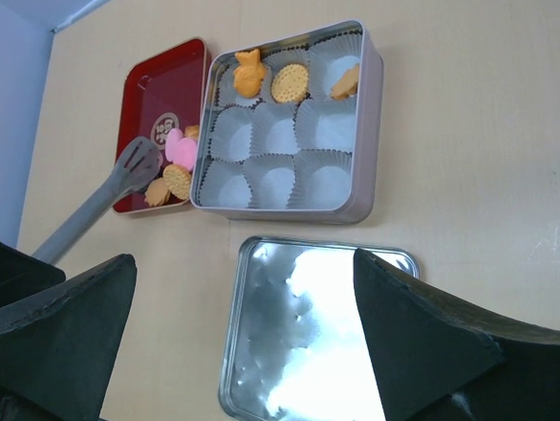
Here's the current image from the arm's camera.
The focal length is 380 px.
Compared with the jaws, is the white fluted paper cup @ (323, 171) on the left or the right? Answer: right
The orange cookie @ (176, 176) on the left side of the tool? Answer: yep
How far is the pink cookie @ (174, 136) in front of your fingers, counting only the gripper's forward direction? (in inches) No need to be exact. Answer: 12 inches
Project the fingertip-to-white fluted paper cup @ (323, 171) vector onto the approach axis: how long is it? (in inches) No need to be exact. Answer: 8 inches
Where does the pink cookie @ (174, 136) sit laterally compared with the fingertips? (in inches) No need to be exact. Answer: left: 4 inches
fingertips to the orange cookie @ (176, 176), forward component along the gripper's pointing direction only? (in inches) No need to be exact. Answer: 10 inches
